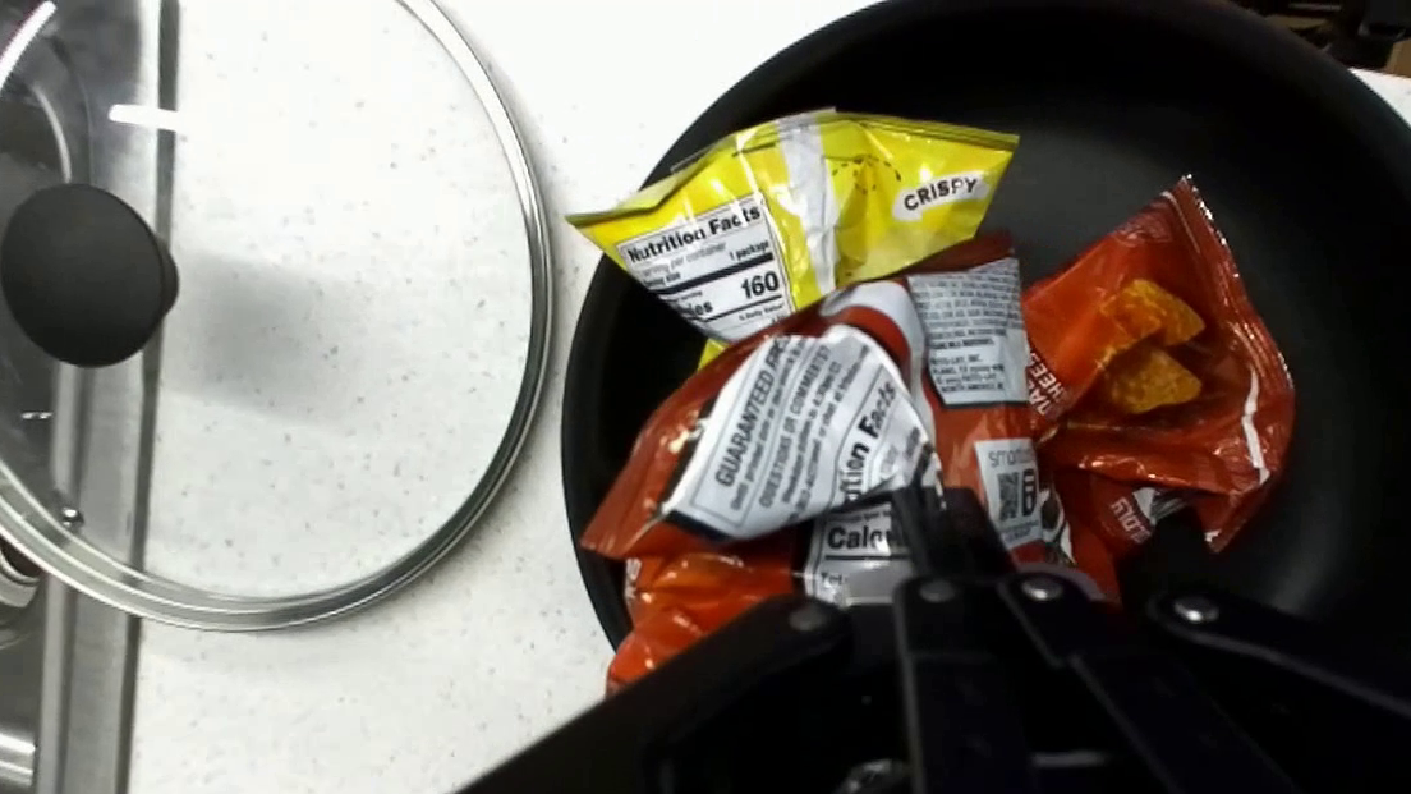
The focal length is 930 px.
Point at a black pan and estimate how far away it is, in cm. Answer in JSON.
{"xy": [1148, 91], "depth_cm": 29.5}
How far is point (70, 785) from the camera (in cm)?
42.0
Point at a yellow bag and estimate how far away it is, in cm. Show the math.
Location: (830, 196)
Opposite edges: (642, 282), (974, 129)
Apparent size = √((974 − 642)² + (282 − 129)²) = 366 px
True size ≈ 10.1 cm
Distance = focal length × true size ÷ apparent size = 930 × 10.1 ÷ 366 = 25.7 cm
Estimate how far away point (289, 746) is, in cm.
40.1
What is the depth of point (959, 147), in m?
0.250
